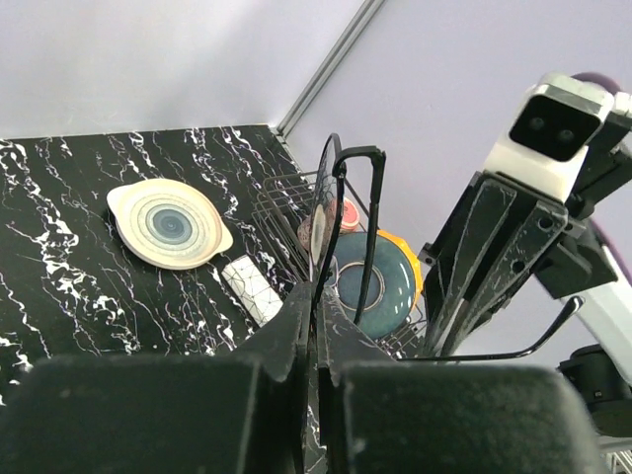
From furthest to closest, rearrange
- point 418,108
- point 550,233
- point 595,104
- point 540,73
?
point 418,108
point 540,73
point 550,233
point 595,104

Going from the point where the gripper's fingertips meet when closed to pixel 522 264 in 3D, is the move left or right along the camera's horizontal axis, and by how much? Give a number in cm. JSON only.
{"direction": "right", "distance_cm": 14.0}

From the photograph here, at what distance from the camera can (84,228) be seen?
60.8cm

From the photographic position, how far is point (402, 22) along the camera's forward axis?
2.713 ft

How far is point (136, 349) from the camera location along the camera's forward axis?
0.56 m

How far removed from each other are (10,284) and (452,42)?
87.2 centimetres

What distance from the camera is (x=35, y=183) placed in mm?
602

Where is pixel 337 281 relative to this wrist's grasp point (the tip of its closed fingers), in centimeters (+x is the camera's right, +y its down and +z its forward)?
(4.0, 6.0, 58.9)

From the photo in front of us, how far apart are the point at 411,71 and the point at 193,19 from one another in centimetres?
46.6

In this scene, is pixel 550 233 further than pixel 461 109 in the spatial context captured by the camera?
No

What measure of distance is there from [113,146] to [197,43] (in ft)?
0.81

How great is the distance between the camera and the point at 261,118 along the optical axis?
100.3 cm

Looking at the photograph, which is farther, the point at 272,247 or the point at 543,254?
the point at 272,247

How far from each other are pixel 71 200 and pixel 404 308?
1.973 ft

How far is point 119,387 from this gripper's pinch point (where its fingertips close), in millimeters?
118

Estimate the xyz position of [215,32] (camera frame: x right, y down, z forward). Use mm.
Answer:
(-181, -371, 678)

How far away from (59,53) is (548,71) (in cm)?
81.0

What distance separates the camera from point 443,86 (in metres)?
0.81

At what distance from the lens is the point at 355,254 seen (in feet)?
2.42

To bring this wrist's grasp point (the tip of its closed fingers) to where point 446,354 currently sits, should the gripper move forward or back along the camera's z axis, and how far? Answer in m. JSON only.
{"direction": "forward", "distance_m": 0.110}

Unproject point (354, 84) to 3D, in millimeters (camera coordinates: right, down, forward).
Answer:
(89, -382, 939)

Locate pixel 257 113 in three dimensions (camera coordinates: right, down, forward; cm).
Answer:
(-15.3, -32.4, 97.6)

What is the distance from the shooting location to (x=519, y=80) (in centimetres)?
72.9

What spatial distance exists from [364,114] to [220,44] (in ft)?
1.25

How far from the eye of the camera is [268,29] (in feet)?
2.44

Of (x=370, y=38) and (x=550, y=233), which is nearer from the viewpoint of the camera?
(x=550, y=233)

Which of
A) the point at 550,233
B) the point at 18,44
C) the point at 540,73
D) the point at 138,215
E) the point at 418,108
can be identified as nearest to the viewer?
the point at 550,233
